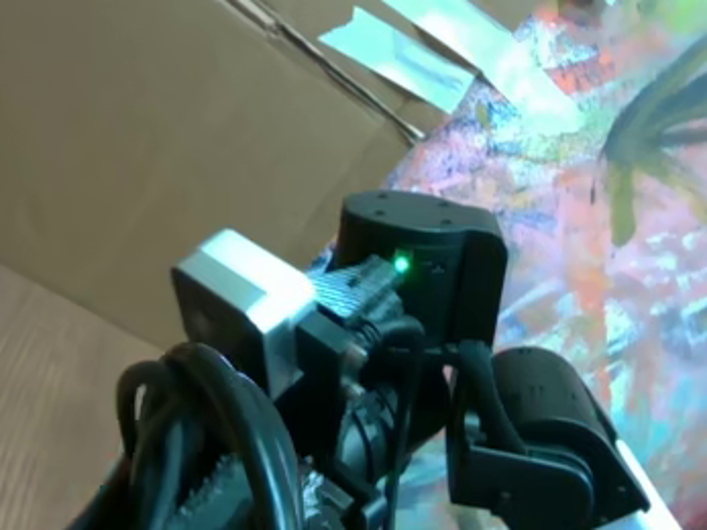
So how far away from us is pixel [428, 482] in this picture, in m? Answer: 1.084 meters
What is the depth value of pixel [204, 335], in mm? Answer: 214 millimeters
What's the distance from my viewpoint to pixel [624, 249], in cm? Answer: 95.5 centimeters
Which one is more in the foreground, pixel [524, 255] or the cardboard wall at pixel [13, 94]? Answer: the cardboard wall at pixel [13, 94]
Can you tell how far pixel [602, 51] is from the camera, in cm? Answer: 80.8 centimeters
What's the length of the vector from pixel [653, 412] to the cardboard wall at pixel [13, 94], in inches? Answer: 41.4 inches
